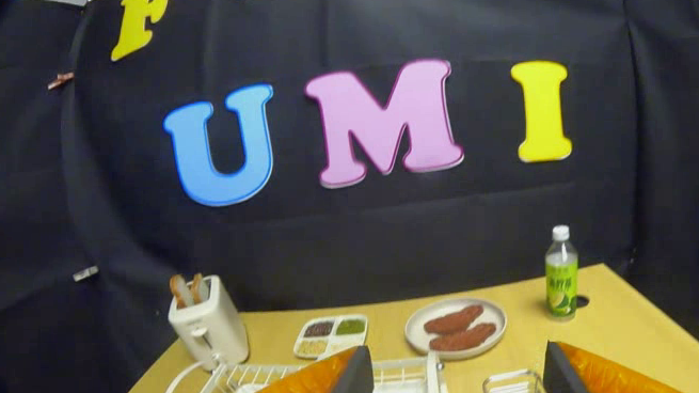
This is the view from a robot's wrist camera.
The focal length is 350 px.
### Along the viewing direction, how far away is the point at 332,82 (inches)?
31.9 inches from the camera.

### What is the depth value of the point at 273,120 (inches)?
33.1 inches.

### Give me the depth of the point at 504,365. Report lengths in inches.
Its depth is about 18.5 inches.

### distance camera the point at 360,72
Report lengths in inches.
Roughly 31.4 inches from the viewpoint.

### Measure the straight-line distance from the point at 210,21 to the point at 332,82. Report lengths in inches.
Close to 17.4 inches.

